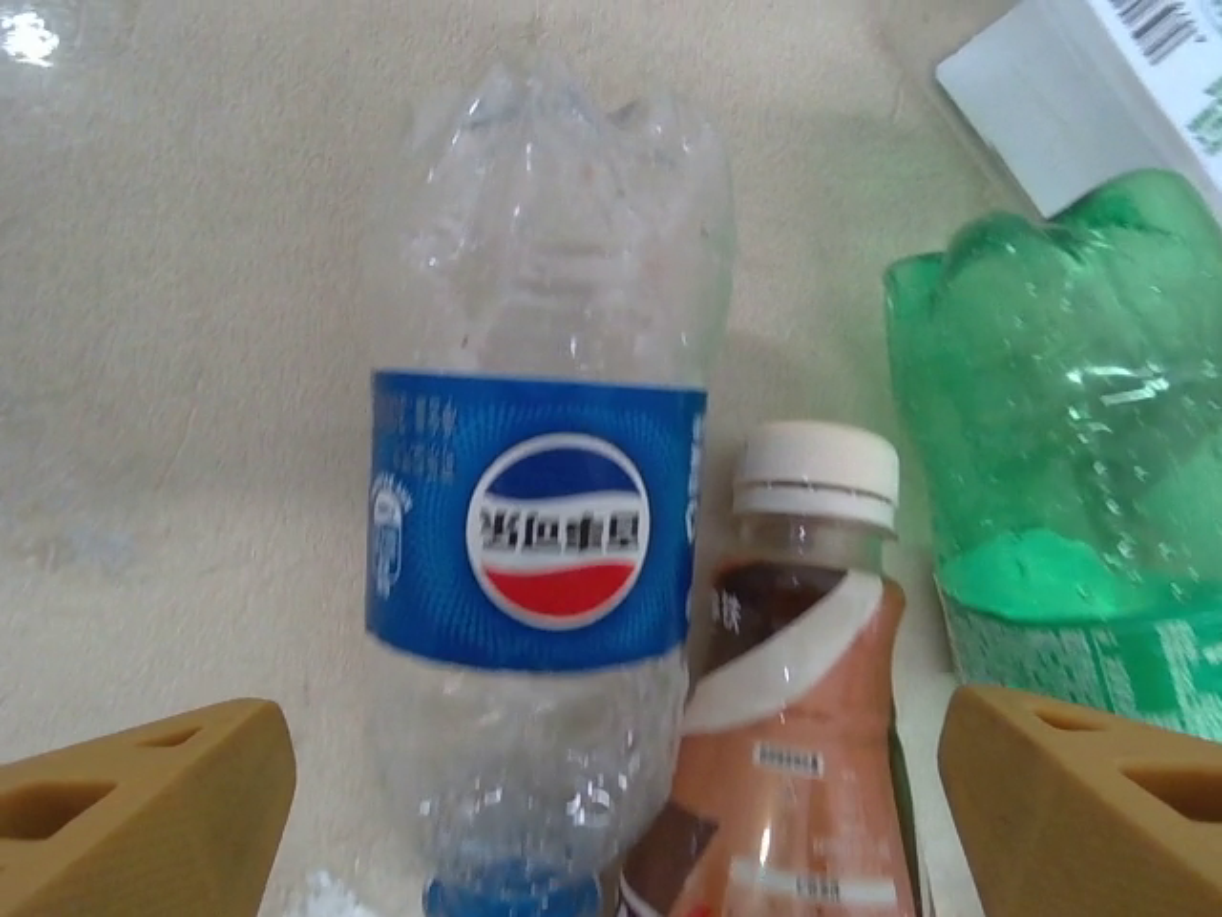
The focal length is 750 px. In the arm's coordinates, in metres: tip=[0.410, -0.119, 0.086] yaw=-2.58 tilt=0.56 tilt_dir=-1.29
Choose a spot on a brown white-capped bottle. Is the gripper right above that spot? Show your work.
Brown white-capped bottle: pixel (793, 669)
Going straight down, the gripper lands at: (593, 699)
Gap right in the picture ≈ 0.038 m
Gap up in the picture ≈ 0.000 m
Picture right, in the arm's axes = (cos(yaw), sin(yaw)) = (cos(-2.58), sin(-2.58)) = (-0.846, -0.533)
Picture up, in the arm's axes = (-sin(yaw), cos(yaw)) = (0.533, -0.846)
Move = gap right * picture right + gap up * picture up = 0.038 * (-0.846, -0.533) + 0.000 * (0.533, -0.846) = (-0.032, -0.020) m
Target = tip + move = (0.410, -0.119) + (-0.032, -0.020) = (0.378, -0.139) m
Length of the move = sqrt((-0.032)^2 + (-0.020)^2) = 0.038 m
Lined up (within 0.02 m)? 0.038 >= 0.02, so no
